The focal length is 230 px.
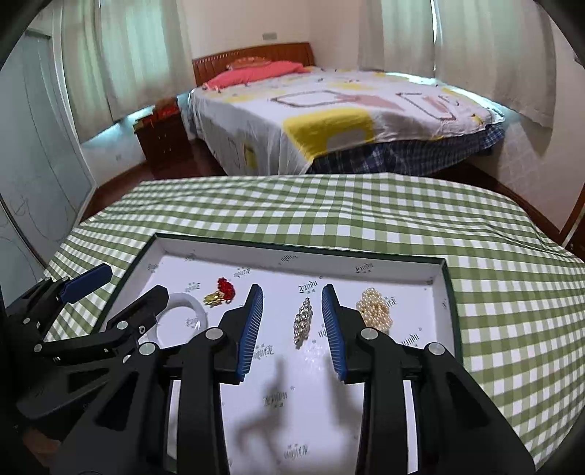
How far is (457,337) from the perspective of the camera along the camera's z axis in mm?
123

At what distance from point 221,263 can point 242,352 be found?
0.183 m

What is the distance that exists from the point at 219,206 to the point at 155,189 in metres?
0.270

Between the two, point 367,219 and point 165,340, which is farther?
point 367,219

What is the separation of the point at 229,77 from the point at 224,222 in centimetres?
187.6

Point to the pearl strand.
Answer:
(375,309)

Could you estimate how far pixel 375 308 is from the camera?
0.167 m

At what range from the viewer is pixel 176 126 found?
5.381 ft

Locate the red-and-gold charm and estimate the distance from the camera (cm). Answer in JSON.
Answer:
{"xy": [220, 291], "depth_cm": 21.4}

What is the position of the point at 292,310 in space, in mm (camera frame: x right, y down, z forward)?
(0, 67, 197)

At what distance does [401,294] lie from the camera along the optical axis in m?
0.191

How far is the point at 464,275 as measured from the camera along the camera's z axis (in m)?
0.191

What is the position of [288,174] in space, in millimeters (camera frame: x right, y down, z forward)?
(-8, -120, 431)

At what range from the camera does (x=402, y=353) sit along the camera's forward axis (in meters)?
0.066

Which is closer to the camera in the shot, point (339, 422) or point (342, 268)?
point (339, 422)

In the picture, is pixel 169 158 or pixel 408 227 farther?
pixel 169 158

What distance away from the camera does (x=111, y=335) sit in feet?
0.249

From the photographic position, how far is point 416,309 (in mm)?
177

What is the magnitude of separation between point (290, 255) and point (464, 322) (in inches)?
7.36
